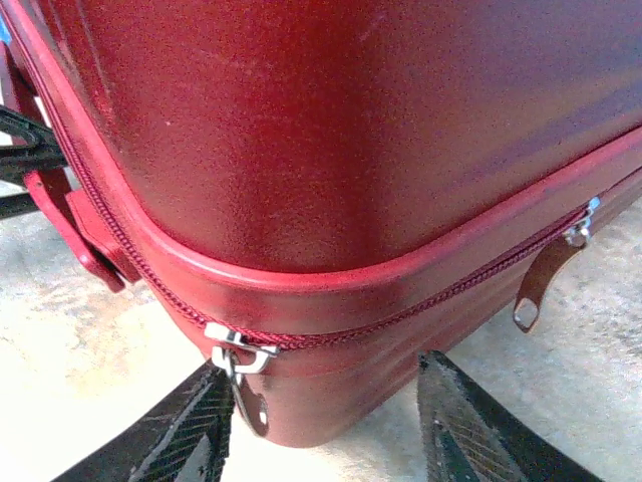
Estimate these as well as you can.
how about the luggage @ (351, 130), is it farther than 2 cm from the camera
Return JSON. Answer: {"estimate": true}
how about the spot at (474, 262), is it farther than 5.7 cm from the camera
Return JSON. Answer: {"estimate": true}
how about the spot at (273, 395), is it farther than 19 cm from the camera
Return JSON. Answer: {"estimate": false}
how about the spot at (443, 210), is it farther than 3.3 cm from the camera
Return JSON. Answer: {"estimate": true}
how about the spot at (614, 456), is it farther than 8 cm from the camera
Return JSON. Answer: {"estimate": true}
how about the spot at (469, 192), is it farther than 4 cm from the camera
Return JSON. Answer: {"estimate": true}
